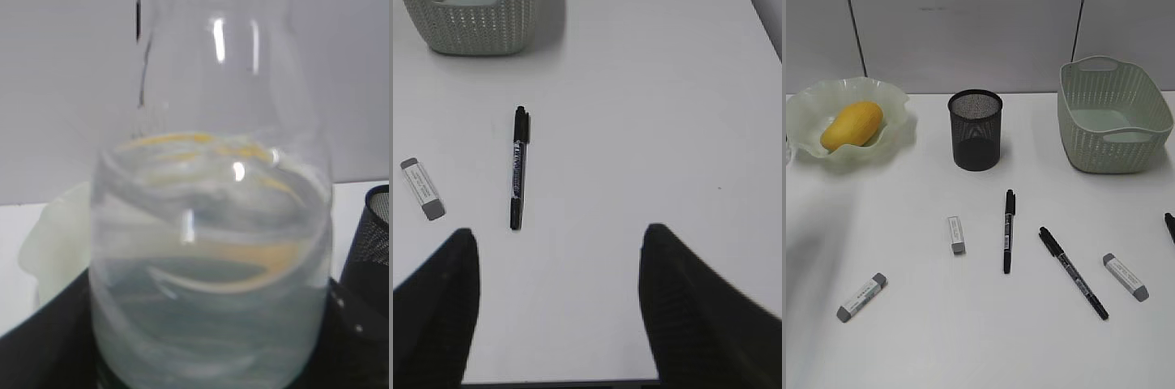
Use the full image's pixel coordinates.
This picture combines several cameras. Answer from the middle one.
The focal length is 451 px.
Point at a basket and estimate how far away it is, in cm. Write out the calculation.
Pixel: (472, 7)
Edges: (407, 9), (534, 9)
Size in pixels = 534 - 407 = 127 px
Actual size: about 12.9 cm
Distance from the camera = focal length * actual size / size in pixels = 451 * 12.9 / 127 = 45.8 cm
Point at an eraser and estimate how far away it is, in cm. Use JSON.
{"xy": [421, 188], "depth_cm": 38.8}
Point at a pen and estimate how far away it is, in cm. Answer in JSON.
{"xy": [517, 167], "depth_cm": 40.8}
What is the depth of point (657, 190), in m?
0.405
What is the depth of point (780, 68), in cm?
50.9
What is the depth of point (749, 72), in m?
0.504
